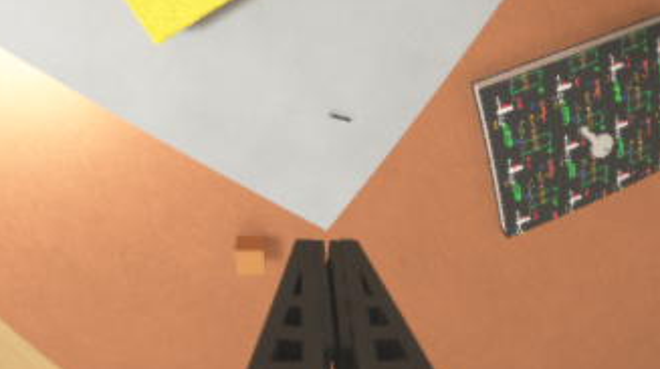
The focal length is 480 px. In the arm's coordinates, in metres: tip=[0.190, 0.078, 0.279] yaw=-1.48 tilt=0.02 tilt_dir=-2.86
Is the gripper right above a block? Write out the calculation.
Block: pixel (251, 255)
Where the gripper would land: (299, 37)
Offset right in the image ≈ -0.037 m
Offset up in the image ≈ -0.181 m
Image right, in the arm's axes = (cos(yaw), sin(yaw)) = (cos(-1.48), sin(-1.48)) = (0.091, -0.996)
Image up, in the arm's axes = (-sin(yaw), cos(yaw)) = (0.996, 0.091)
Move = offset right × image right + offset up × image up = -0.037 × (0.091, -0.996) + (-0.181) × (0.996, 0.091) = (-0.184, 0.020) m
Goal = tip + move = (0.190, 0.078) + (-0.184, 0.020) = (0.006, 0.098) m
Distance to move = √((-0.184)² + 0.020²) = 0.185 m
Lined up (within 0.02 m)? 0.185 ≥ 0.02, so no
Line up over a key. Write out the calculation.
Key: pixel (598, 142)
Where the gripper would land: (299, 37)
Offset right in the image ≈ 0.265 m
Offset up in the image ≈ -0.069 m
Image right, in the arm's axes = (cos(yaw), sin(yaw)) = (cos(-1.48), sin(-1.48)) = (0.091, -0.996)
Image up, in the arm's axes = (-sin(yaw), cos(yaw)) = (0.996, 0.091)
Move = offset right × image right + offset up × image up = 0.265 × (0.091, -0.996) + (-0.069) × (0.996, 0.091) = (-0.045, -0.270) m
Goal = tip + move = (0.190, 0.078) + (-0.045, -0.270) = (0.145, -0.192) m
Distance to move = √((-0.045)² + (-0.270)²) = 0.274 m
Lined up before moving (within 0.02 m)? 0.274 ≥ 0.02, so no
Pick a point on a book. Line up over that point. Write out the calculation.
Book: pixel (596, 95)
Where the gripper would land: (299, 37)
Offset right in the image ≈ 0.251 m
Offset up in the image ≈ -0.029 m
Image right, in the arm's axes = (cos(yaw), sin(yaw)) = (cos(-1.48), sin(-1.48)) = (0.091, -0.996)
Image up, in the arm's axes = (-sin(yaw), cos(yaw)) = (0.996, 0.091)
Move = offset right × image right + offset up × image up = 0.251 × (0.091, -0.996) + (-0.029) × (0.996, 0.091) = (-0.006, -0.253) m
Goal = tip + move = (0.190, 0.078) + (-0.006, -0.253) = (0.184, -0.175) m
Distance to move = √((-0.006)² + (-0.253)²) = 0.253 m
Lined up before moving (within 0.02 m)? 0.253 ≥ 0.02, so no
